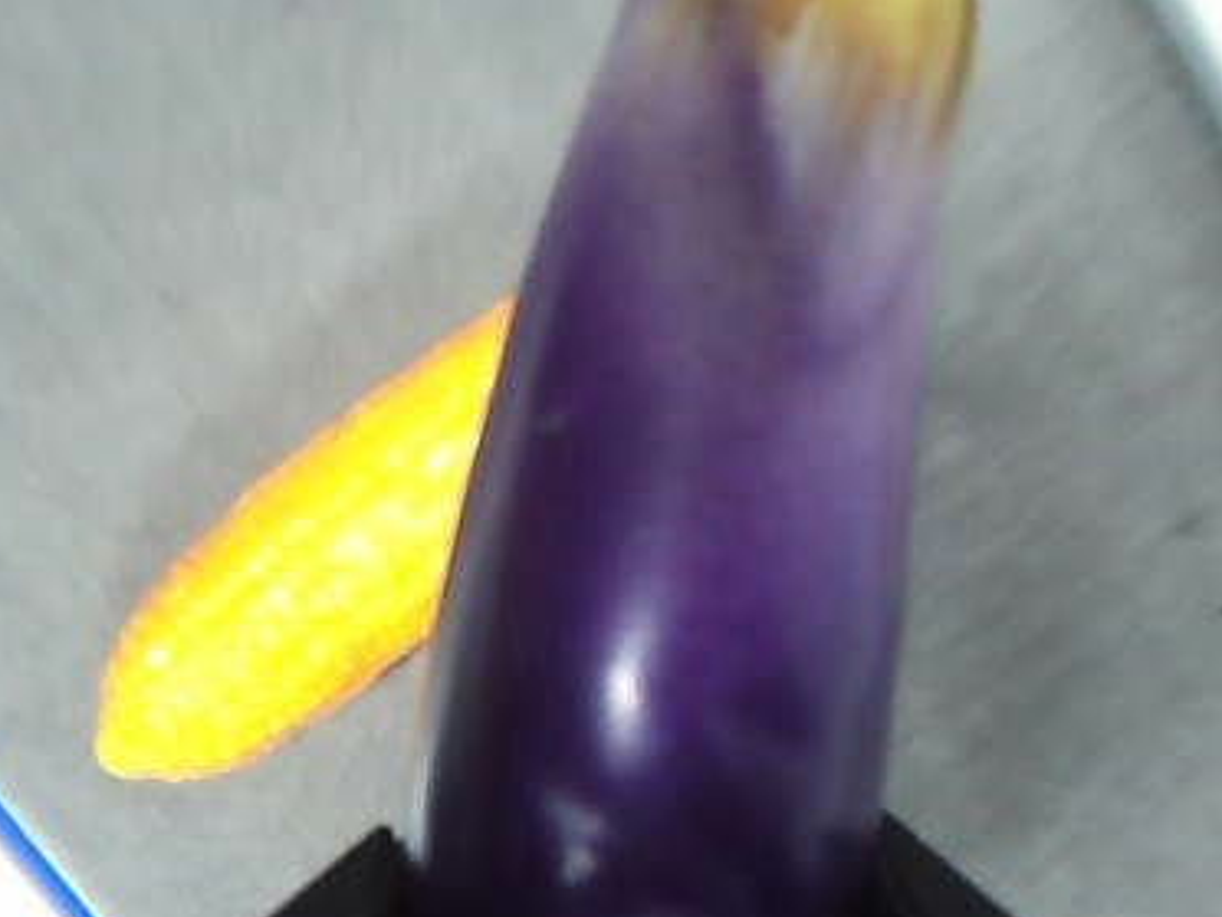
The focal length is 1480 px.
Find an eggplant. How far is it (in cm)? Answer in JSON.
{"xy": [701, 714], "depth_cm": 9.2}
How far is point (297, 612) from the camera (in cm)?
28.4
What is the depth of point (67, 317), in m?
0.304
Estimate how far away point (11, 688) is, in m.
0.306
